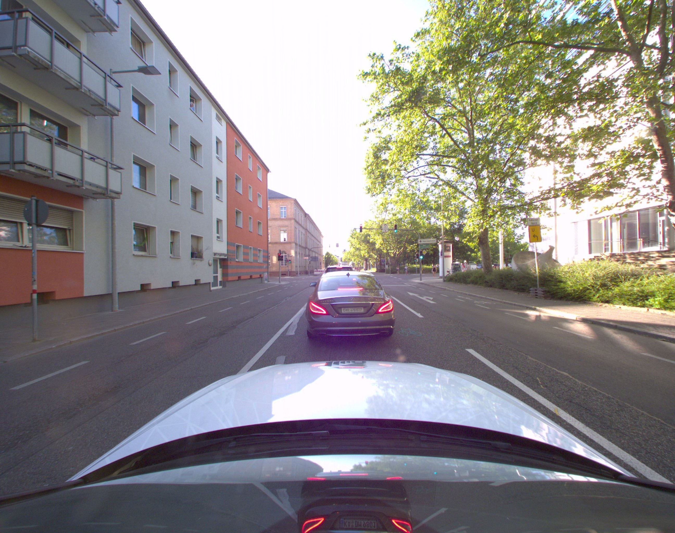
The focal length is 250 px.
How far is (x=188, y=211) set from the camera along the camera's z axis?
13.8 meters

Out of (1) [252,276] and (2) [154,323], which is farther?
(1) [252,276]

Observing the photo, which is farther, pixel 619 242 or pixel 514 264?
pixel 619 242

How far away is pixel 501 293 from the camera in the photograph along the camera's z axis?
12.8 meters

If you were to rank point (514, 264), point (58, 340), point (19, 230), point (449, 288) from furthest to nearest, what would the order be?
point (449, 288)
point (514, 264)
point (19, 230)
point (58, 340)

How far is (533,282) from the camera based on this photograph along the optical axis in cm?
1173

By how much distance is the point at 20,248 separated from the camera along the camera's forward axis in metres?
6.56

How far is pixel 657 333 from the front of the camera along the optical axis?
5502 millimetres

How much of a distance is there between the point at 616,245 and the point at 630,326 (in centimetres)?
2232

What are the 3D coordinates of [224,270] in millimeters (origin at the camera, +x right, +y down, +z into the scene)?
(-8533, 403, 18335)

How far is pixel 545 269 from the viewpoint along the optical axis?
11.6 meters

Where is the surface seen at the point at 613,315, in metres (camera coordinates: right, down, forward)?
(7.62, 1.40, 7.10)

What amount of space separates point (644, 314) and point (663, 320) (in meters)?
0.65

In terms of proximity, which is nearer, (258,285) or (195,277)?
(195,277)

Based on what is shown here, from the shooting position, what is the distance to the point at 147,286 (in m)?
11.0

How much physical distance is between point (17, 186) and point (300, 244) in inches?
1726

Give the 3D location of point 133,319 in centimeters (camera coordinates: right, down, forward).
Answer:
(-660, 170, 797)

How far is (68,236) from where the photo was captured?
8.16 metres

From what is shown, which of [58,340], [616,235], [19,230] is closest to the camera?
[58,340]

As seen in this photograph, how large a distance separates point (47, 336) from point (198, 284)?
904cm

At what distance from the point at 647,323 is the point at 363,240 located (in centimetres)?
6124

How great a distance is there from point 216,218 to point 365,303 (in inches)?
614

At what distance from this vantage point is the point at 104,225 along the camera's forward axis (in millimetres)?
8981
